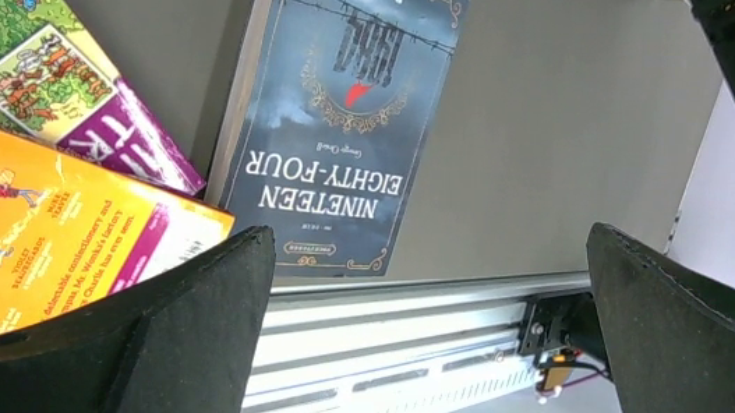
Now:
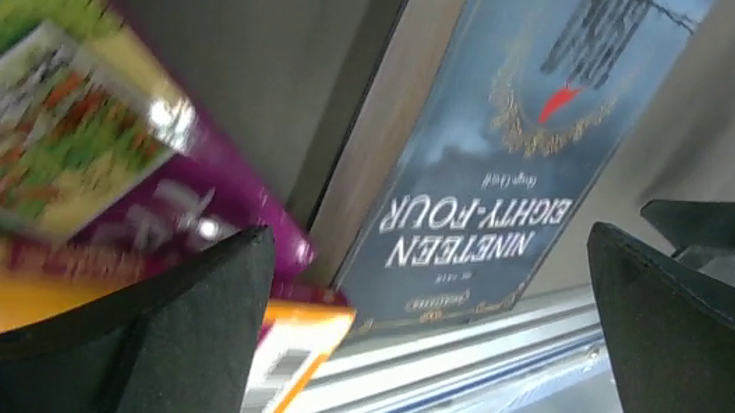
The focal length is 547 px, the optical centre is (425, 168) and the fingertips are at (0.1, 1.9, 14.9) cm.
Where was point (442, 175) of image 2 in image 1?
[284, 138]
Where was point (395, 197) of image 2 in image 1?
[253, 149]
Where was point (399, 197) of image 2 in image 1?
[256, 150]
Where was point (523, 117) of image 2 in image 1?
[332, 101]
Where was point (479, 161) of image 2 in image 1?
[309, 130]
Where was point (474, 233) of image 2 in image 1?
[323, 190]
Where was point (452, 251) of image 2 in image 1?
[309, 202]
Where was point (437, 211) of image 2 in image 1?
[288, 166]
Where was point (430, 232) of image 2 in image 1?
[287, 182]
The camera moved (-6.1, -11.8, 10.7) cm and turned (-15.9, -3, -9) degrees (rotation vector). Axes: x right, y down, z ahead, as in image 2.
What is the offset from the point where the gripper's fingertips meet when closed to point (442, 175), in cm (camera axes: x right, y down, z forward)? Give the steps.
Same point in image 1: (284, 138)
Lens distortion: small
Corrected for the turn = (284, 138) rotated by (15.9, 3, 9) degrees = (326, -40)
Parallax in y = -40 − 175 = -215 px
Pixels from centre = -40 − 168 = -208 px
Depth = (focal length × move down − pixels from centre × move ahead) / parallax = (547 × (-11.8) − (-208) × 10.7) / (-215) = (-6454.6 − (-2225.6)) / (-215) = -4229 / (-215) = 19.7 cm
Right of the camera = (x − centre x) × depth / focal length = (442 − 425) × 19.7 / 547 = 0.6 cm
Down from the camera = (y − centre y) × depth / focal length = (175 − 168) × 19.7 / 547 = 0.3 cm
Offset = (right, down, depth) − fingertips = (0.6, 0.3, 19.7) − (0.1, 1.9, 14.9) = (0.5, -1.6, 4.8) cm
Between the fingers? no
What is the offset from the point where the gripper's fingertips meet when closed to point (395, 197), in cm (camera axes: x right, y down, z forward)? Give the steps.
Same point in image 1: (253, 149)
Lens distortion: small
Corrected for the turn = (253, 149) rotated by (15.9, 3, 9) degrees = (293, -33)
Parallax in y = -33 − 197 = -230 px
Pixels from centre = -33 − 168 = -201 px
Depth = (focal length × move down − pixels from centre × move ahead) / parallax = (547 × (-11.8) − (-201) × 10.7) / (-230) = (-6454.6 − (-2150.7)) / (-230) = -4303.9 / (-230) = 18.7 cm
Right of the camera = (x − centre x) × depth / focal length = (395 − 425) × 18.7 / 547 = -1.0 cm
Down from the camera = (y − centre y) × depth / focal length = (197 − 168) × 18.7 / 547 = 1.0 cm
Offset = (right, down, depth) − fingertips = (-1.0, 1.0, 18.7) − (0.1, 1.9, 14.9) = (-1.1, -0.9, 3.8) cm
Between the fingers? no
